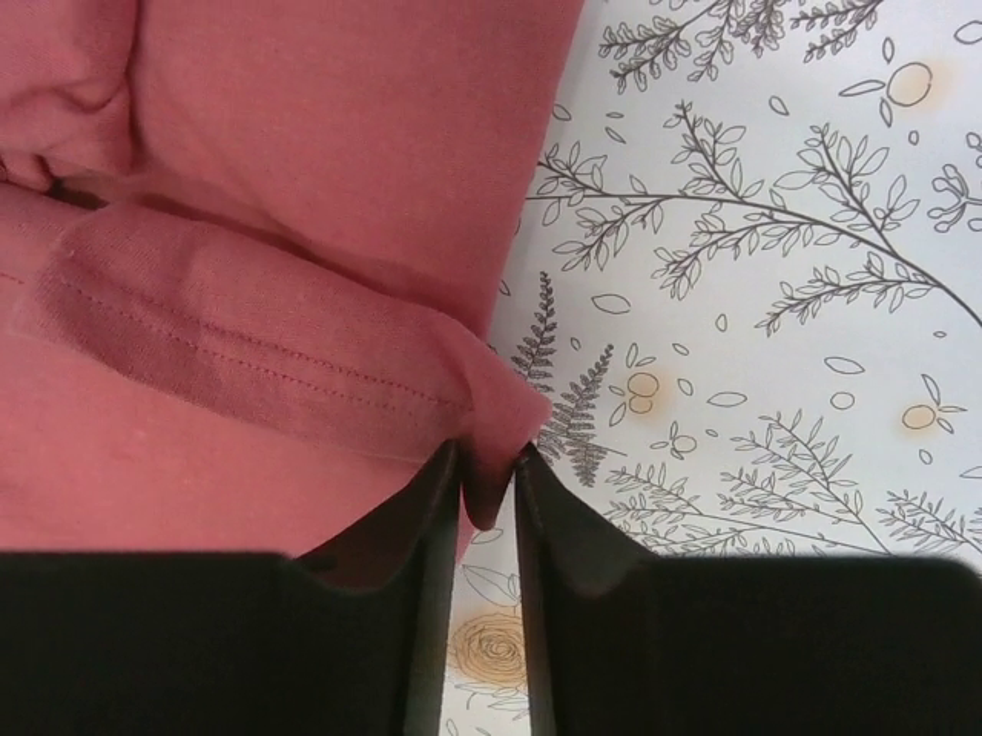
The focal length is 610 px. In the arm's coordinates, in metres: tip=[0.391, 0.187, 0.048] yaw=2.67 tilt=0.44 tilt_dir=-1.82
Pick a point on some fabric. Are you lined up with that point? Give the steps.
Fabric: pixel (243, 345)
Where the gripper would land: (485, 452)
Offset right in the picture ≈ -0.056 m
Offset up in the picture ≈ 0.028 m
Picture right, in the arm's axes = (cos(yaw), sin(yaw)) = (cos(2.67), sin(2.67)) = (-0.891, 0.454)
Picture up, in the arm's axes = (-sin(yaw), cos(yaw)) = (-0.454, -0.891)
Move = offset right × picture right + offset up × picture up = -0.056 × (-0.891, 0.454) + 0.028 × (-0.454, -0.891) = (0.037, -0.050) m
Target = tip + move = (0.391, 0.187) + (0.037, -0.050) = (0.428, 0.137) m
Length of the move = √(0.037² + (-0.050)²) = 0.062 m
Lined up (within 0.02 m)? 0.062 ≥ 0.02, so no
